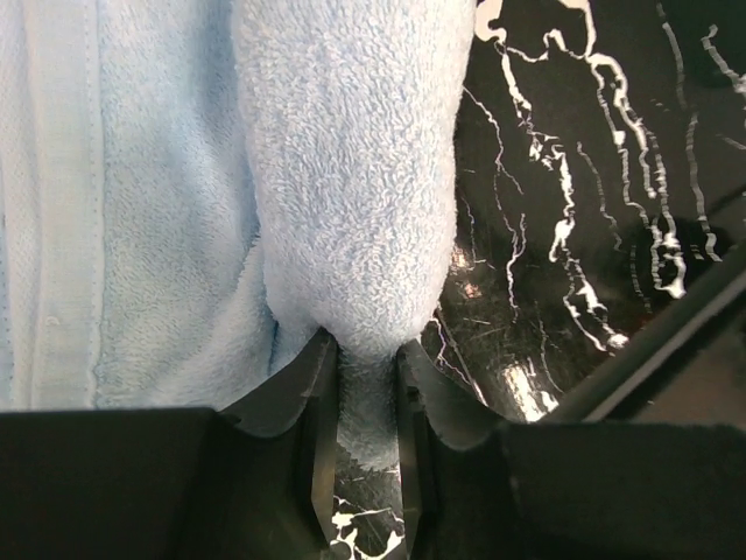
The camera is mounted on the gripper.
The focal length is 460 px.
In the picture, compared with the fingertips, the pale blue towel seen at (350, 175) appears higher.
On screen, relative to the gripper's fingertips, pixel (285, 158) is higher.
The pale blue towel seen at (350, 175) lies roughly 6.0 cm from the fingertips.
